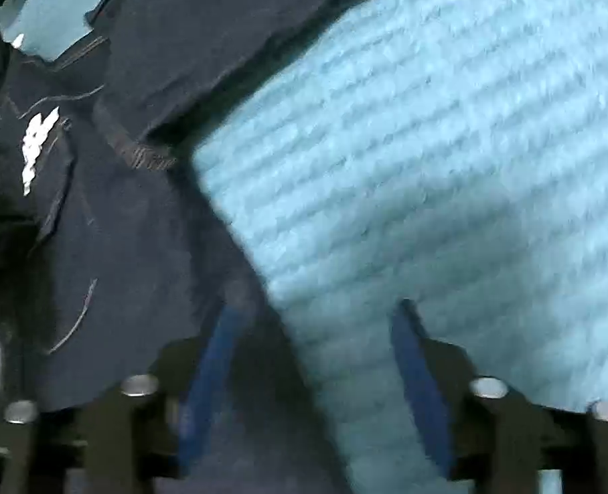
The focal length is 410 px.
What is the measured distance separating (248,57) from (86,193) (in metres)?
0.130

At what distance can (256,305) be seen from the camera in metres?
0.199

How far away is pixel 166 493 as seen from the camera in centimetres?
19.2

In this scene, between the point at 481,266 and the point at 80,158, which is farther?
the point at 80,158

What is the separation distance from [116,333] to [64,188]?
0.356ft

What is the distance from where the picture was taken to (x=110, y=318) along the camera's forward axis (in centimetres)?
21.3

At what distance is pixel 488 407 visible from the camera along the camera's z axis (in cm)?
7.0

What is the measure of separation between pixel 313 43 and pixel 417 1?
67 mm

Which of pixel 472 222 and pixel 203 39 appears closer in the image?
pixel 472 222

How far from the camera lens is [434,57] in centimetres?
19.1

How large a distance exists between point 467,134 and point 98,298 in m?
0.217

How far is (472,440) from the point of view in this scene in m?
0.067

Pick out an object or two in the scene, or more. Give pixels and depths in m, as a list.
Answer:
- teal bedspread (542, 172): 0.163 m

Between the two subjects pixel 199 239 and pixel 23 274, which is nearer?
pixel 199 239

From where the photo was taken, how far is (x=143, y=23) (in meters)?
0.235

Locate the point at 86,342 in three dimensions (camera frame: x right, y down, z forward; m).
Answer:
(-0.133, 0.061, 0.226)

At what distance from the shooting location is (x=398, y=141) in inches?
7.55

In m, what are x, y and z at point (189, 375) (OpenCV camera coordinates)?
(-0.024, 0.027, 0.082)
